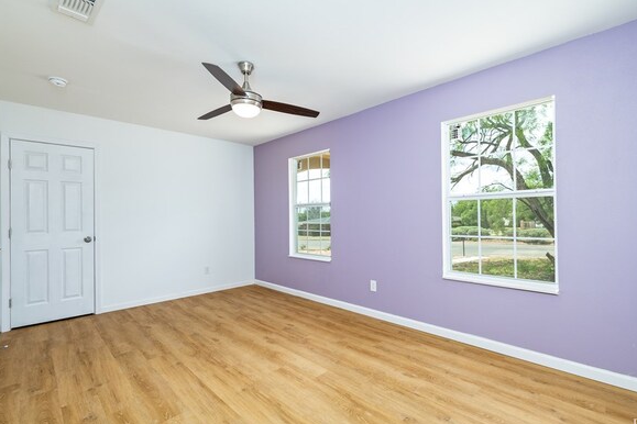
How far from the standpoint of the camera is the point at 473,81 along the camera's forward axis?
292cm

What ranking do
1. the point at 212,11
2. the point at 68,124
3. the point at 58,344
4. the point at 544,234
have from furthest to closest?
the point at 68,124
the point at 58,344
the point at 544,234
the point at 212,11

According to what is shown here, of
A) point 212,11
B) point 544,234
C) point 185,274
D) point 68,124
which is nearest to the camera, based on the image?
point 212,11

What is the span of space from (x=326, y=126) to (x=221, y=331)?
2880 millimetres

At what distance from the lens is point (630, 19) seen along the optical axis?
6.79 ft

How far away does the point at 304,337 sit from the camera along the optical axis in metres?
3.21

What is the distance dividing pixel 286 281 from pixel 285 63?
3343mm

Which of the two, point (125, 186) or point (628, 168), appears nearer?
point (628, 168)

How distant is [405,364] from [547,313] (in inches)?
46.5

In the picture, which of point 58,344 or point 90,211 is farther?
point 90,211

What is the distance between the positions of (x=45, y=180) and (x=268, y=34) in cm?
338

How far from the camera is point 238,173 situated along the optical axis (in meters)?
5.61

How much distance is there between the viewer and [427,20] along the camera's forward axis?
2.13 meters

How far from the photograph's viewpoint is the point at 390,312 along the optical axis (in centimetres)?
360

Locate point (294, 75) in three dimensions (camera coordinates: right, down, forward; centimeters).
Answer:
(-22, -125, 296)

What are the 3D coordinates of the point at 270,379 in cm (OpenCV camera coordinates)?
(-36, 125, 240)

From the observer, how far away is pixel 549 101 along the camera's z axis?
98.7 inches

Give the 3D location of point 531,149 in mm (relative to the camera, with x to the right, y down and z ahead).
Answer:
(1778, -515, 2618)

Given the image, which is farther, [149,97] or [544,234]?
[149,97]

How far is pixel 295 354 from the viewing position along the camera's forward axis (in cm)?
284

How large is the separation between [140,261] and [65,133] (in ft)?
6.03

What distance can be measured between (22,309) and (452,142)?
501 centimetres

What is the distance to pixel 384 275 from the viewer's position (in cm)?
366
